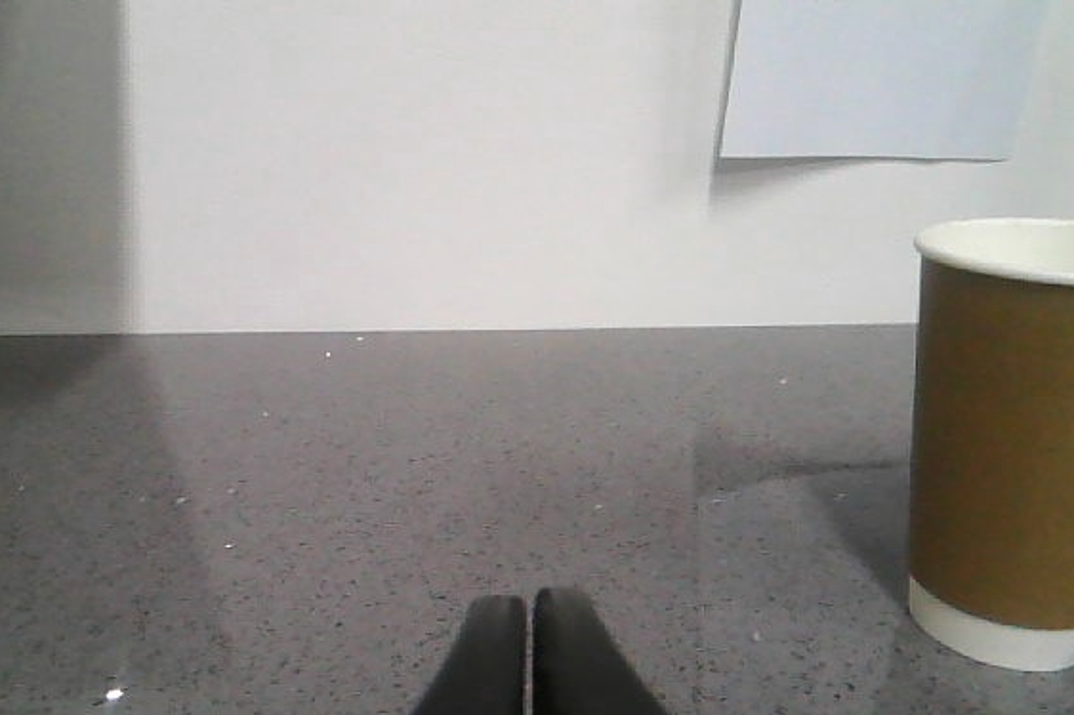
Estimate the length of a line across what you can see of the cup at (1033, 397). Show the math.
Actual size ≈ 14.8 cm
Edge pixels: (1026, 672), (1039, 220)
Size in pixels = √((1039 − 1026)² + (672 − 220)²) = 452 px
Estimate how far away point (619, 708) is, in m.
0.086
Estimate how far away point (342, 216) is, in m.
0.636
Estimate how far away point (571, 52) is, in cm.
60.0
